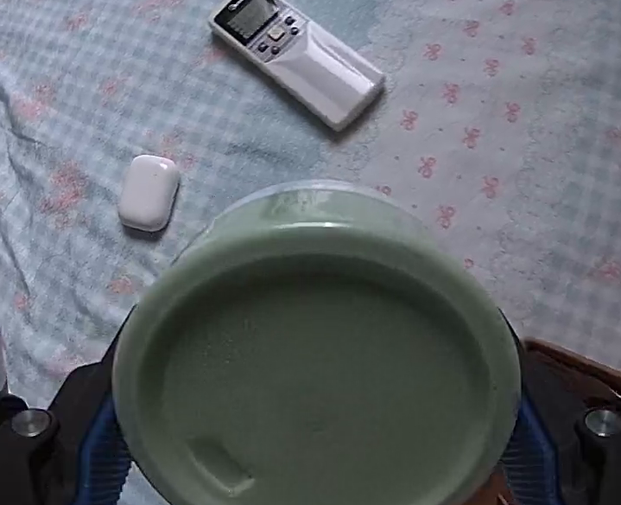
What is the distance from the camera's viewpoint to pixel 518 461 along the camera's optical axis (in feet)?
0.270

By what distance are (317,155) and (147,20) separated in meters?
0.214

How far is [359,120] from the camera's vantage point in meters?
0.389

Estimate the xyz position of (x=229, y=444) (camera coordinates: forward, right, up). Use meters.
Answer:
(0.086, -0.014, -0.033)

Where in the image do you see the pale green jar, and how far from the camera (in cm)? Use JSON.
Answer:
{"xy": [313, 368], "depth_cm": 8.0}

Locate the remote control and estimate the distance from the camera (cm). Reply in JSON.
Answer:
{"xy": [297, 54], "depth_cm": 38.9}

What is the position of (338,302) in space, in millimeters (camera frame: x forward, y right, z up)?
(77, 4, -7)

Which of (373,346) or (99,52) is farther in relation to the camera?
(99,52)

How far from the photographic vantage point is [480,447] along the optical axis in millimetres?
82

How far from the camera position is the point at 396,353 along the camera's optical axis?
79 millimetres

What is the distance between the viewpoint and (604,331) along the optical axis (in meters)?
0.330

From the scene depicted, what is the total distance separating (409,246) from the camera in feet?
0.239

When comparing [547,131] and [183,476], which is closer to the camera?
[183,476]

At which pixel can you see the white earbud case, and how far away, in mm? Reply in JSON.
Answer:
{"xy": [148, 193], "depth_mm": 395}

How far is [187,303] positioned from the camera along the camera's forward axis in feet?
0.250

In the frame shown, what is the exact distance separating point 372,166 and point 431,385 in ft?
1.030

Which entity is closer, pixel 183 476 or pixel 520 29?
pixel 183 476

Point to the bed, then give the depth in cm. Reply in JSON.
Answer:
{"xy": [615, 74], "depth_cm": 35.3}

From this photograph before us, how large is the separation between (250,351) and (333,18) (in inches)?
15.22

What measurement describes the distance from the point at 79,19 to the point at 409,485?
0.517 meters

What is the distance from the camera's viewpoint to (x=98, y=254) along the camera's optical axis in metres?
0.409
